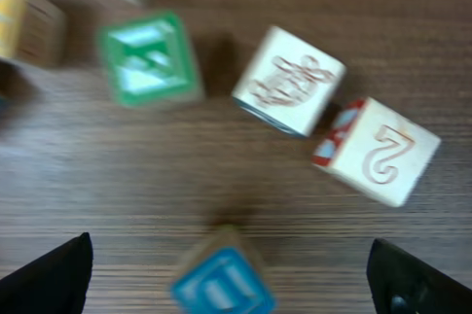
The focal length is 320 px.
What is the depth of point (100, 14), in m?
0.151
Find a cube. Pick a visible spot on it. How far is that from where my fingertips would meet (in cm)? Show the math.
Where the fingertips would meet: pixel (229, 253), depth ≈ 9.5 cm
Cube: pixel (376, 150), depth ≈ 11.7 cm
Ahead = object depth − fingertip depth = 11.7 − 9.5 = 2.2 cm
Right of the fingertips ≈ 5.5 cm
Down from the fingertips ≈ -3.0 cm
Total distance = √(ahead² + right² + down²) = √(2.2² + 5.5² + (-3.0)²) = 6.6 cm
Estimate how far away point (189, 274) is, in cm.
11.9
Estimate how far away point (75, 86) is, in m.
0.151
